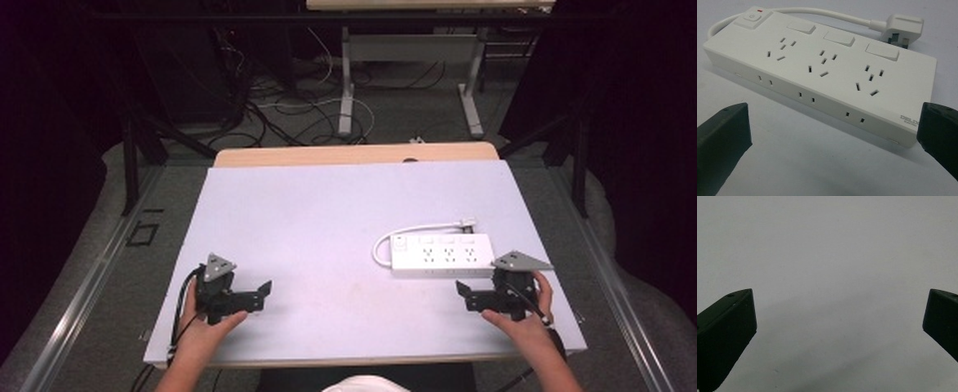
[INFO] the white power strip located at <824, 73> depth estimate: 153mm
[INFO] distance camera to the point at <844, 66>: 159mm
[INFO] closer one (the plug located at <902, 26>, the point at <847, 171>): the point at <847, 171>
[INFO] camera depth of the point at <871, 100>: 140mm
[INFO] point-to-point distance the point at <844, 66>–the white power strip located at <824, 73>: 21mm
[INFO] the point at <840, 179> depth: 129mm
